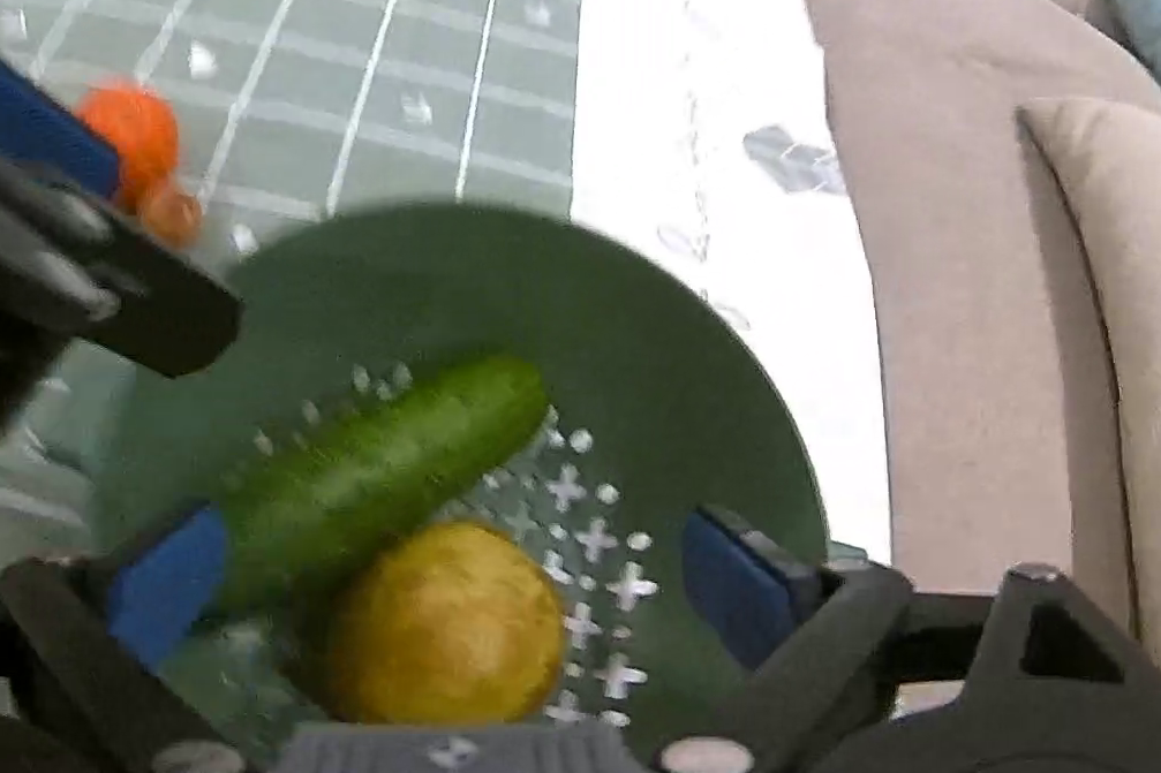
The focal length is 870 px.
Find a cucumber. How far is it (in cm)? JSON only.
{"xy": [304, 518], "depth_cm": 21.3}
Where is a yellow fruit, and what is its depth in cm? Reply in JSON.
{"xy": [452, 628], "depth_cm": 20.6}
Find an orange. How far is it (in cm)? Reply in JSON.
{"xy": [132, 118], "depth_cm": 29.3}
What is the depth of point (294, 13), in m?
0.39
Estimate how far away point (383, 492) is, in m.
0.23
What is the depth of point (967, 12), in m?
0.57
